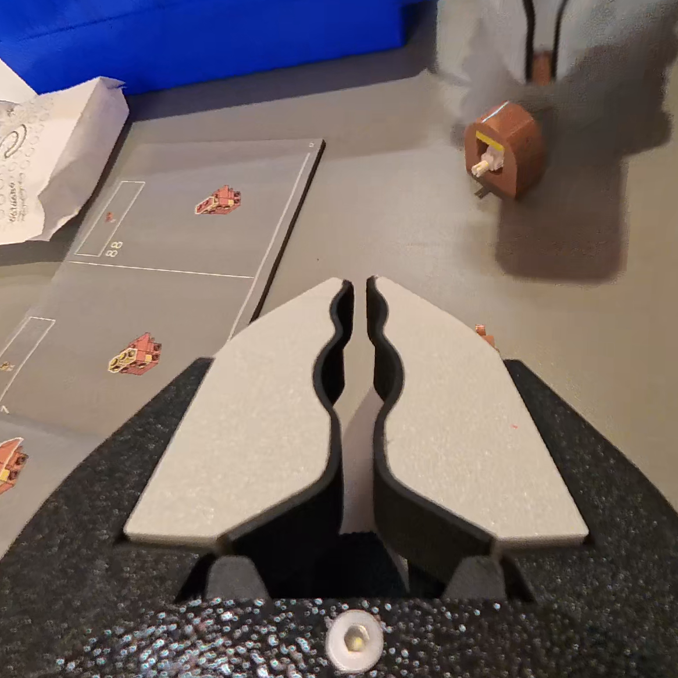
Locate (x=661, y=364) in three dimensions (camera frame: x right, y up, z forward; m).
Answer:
(0.110, -0.008, 0.155)

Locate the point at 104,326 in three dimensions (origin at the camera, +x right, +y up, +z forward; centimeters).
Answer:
(-11.0, 0.7, 22.8)

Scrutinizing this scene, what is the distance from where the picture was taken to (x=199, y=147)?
0.920ft

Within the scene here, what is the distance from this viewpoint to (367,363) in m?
0.185

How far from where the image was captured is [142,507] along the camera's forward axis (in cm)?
6.9

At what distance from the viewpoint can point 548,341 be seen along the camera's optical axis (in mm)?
170

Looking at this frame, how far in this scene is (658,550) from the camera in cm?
6.0

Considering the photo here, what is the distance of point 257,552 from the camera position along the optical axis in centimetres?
6.8

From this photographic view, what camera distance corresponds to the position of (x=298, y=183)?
0.242 m

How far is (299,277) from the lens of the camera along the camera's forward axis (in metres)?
0.217

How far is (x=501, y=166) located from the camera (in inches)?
7.84

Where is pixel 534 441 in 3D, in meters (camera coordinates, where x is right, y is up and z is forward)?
(0.032, -0.017, 0.076)

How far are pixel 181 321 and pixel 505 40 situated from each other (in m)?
0.179
